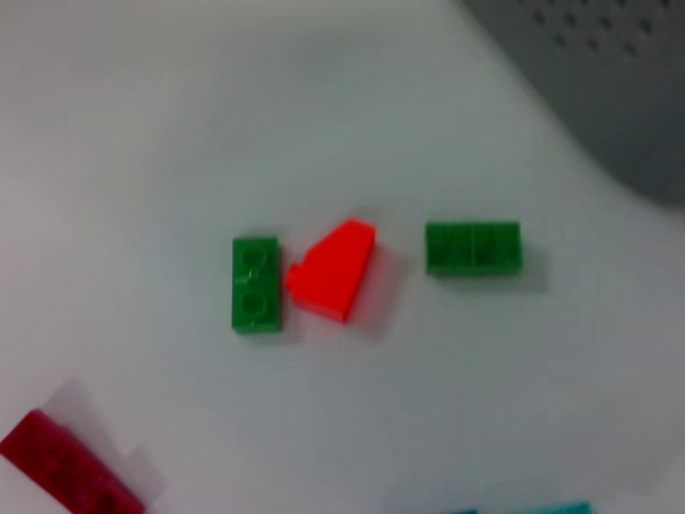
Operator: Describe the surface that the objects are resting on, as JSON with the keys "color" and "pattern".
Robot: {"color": "white", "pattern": "plain"}
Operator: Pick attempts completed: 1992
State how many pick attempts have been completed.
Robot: 1992 pick attempts
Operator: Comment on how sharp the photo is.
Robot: The photo is somewhat soft and blurry, with little fine detail.
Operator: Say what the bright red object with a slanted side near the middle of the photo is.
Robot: It is a sloped toy building brick.
Operator: From the camera's viewpoint, is pixel x=378, y=479 closer in than pixel x=137, y=70? Return a boolean.
Robot: true
Operator: I'd like to know the distance between the red block at x=332, y=269 and the green blocks at x=256, y=283.
Robot: ~2.8 cm
